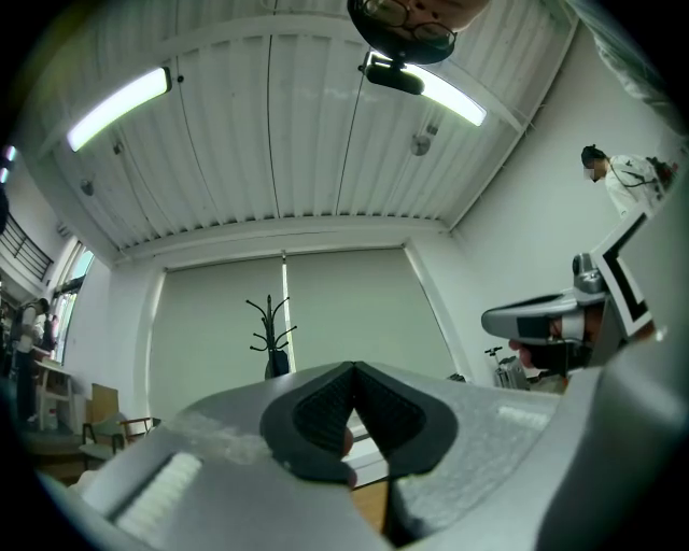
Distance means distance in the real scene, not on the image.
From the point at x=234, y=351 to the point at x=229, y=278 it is 82.8 cm.
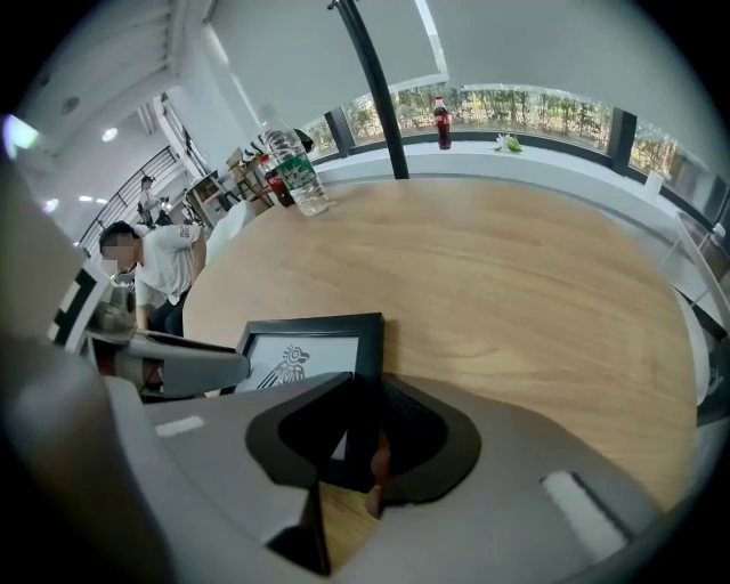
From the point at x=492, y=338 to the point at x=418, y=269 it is 8.5 cm.
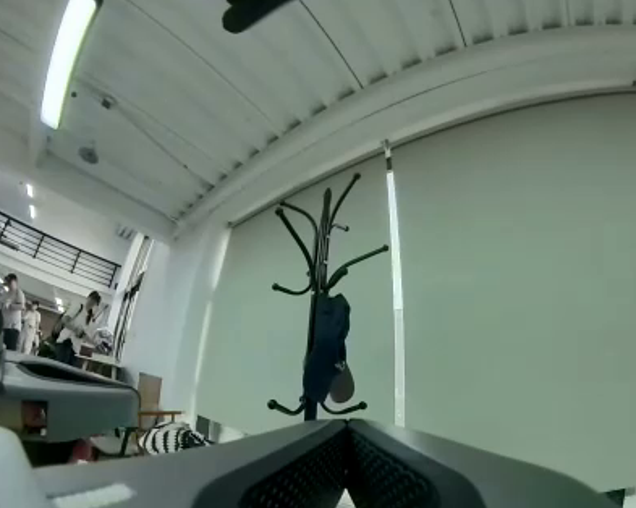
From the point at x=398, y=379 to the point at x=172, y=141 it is 248.6 cm.
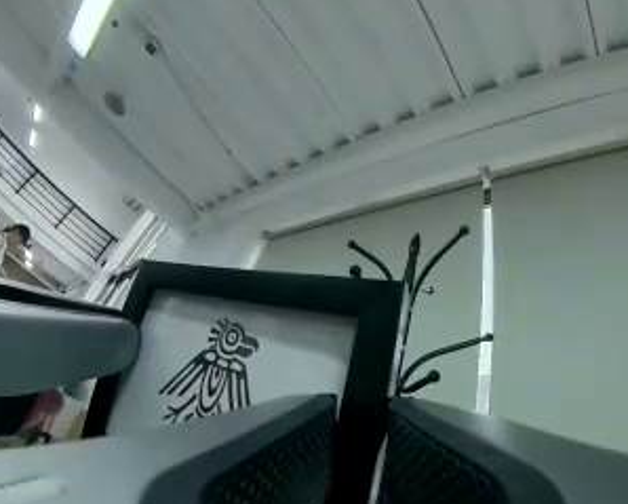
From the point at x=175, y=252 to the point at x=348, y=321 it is 351.3 cm.
